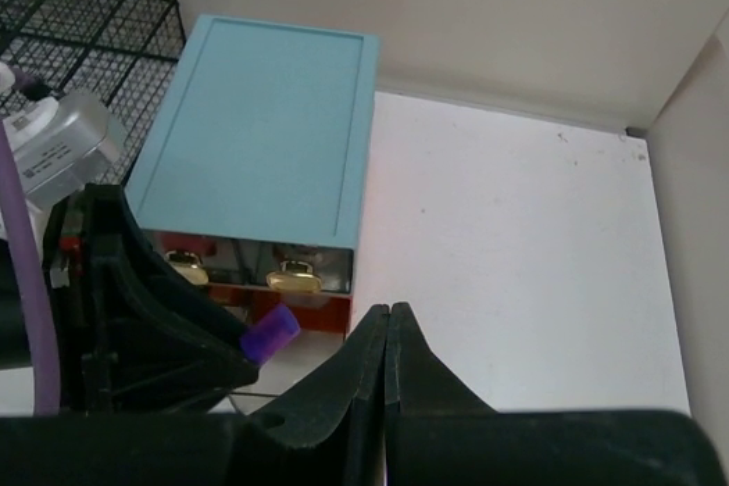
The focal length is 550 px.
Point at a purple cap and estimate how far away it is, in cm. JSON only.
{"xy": [277, 329], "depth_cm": 31.9}
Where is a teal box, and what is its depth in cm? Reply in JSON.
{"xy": [256, 153], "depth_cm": 40.6}
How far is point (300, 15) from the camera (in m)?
0.63
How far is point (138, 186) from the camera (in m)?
0.38
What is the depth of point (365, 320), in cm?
13.0
